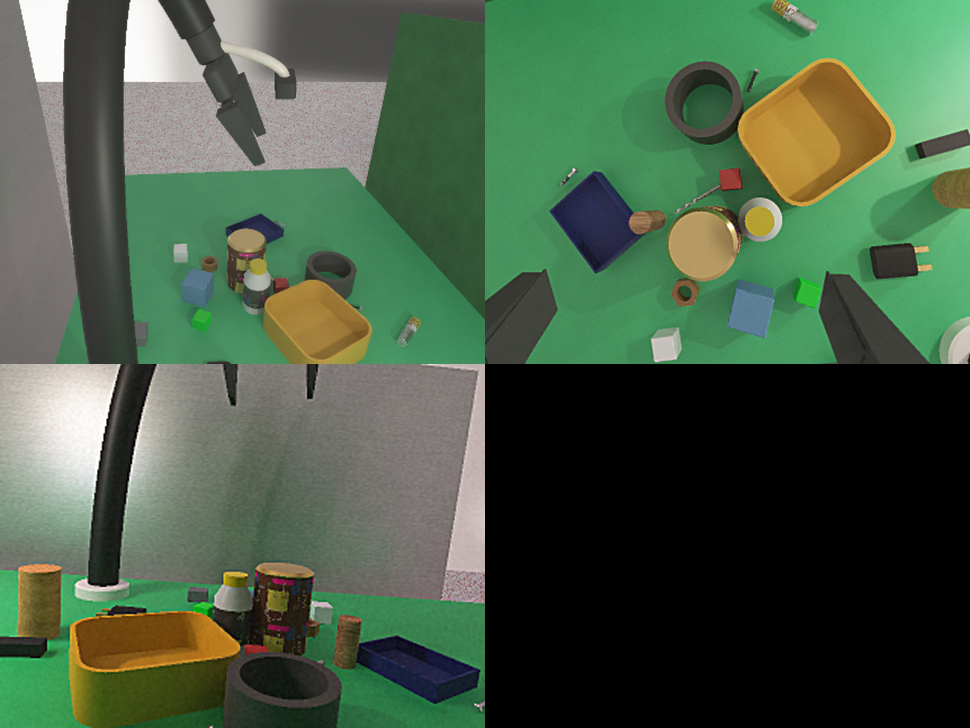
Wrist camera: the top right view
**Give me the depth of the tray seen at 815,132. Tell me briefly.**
Approximately 15.7 inches.

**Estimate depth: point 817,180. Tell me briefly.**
Around 15.5 inches.

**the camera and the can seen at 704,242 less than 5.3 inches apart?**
no

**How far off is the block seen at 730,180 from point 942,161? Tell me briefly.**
Approximately 10.5 inches.

